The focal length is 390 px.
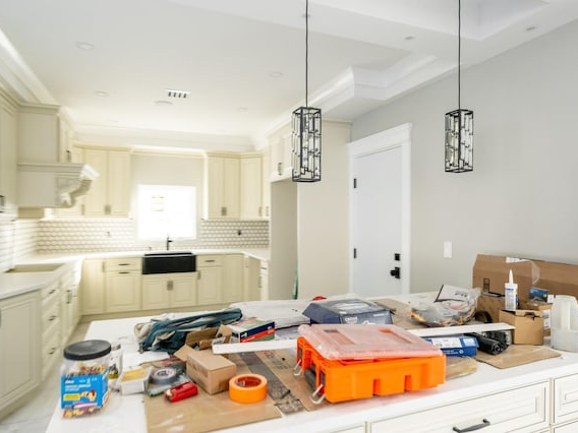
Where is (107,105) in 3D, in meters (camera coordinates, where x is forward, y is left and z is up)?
(4.45, 2.10, 1.29)

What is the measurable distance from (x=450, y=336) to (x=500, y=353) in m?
0.19

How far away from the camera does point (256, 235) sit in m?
6.59

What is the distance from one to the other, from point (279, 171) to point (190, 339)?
3.56 metres

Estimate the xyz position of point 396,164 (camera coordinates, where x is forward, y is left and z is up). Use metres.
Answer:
(3.59, -1.00, 0.49)

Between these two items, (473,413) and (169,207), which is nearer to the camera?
(473,413)

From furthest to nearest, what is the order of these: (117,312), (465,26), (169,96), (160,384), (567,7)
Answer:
(117,312), (169,96), (465,26), (567,7), (160,384)

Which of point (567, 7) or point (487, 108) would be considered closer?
point (567, 7)

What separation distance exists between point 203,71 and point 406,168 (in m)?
2.02

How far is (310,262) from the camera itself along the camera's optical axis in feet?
14.1

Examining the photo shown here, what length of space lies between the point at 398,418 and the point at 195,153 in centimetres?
571

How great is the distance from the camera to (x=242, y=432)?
951 mm

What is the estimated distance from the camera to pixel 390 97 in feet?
11.6

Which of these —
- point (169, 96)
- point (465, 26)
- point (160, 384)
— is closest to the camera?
point (160, 384)

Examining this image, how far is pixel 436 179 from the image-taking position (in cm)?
315

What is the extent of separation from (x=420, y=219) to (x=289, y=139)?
1957mm

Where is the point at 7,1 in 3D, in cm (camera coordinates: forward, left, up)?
(235, 171, 131)

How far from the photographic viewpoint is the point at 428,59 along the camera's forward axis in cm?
303

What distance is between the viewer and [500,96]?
2631 mm

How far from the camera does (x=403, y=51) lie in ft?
10.1

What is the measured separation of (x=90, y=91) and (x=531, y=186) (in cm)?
406

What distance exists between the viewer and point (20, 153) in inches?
141

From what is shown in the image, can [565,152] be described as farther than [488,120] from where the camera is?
No
